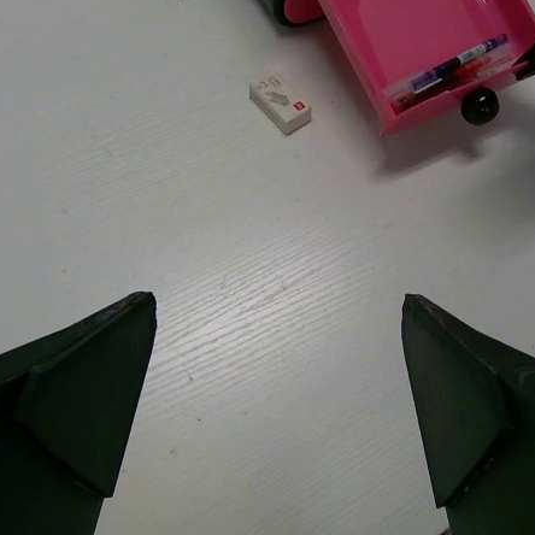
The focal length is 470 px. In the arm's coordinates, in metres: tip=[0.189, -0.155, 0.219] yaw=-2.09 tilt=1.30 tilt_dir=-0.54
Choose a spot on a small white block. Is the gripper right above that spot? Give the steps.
Small white block: at (271, 94)
Spot straight below the gripper: (260, 392)
Offset right in the picture ≈ -0.001 m
Offset up in the picture ≈ 0.254 m
Picture right, in the arm's axes = (cos(yaw), sin(yaw)) = (cos(-2.09), sin(-2.09)) = (-0.496, -0.868)
Picture up, in the arm's axes = (-sin(yaw), cos(yaw)) = (0.868, -0.496)
Move = offset right × picture right + offset up × picture up = -0.001 × (-0.496, -0.868) + 0.254 × (0.868, -0.496) = (0.221, -0.125) m
Goal = tip + move = (0.189, -0.155) + (0.221, -0.125) = (0.410, -0.280) m
Distance to move = √(0.221² + (-0.125)²) = 0.254 m
Lined up (within 0.02 m)? 0.254 ≥ 0.02, so no
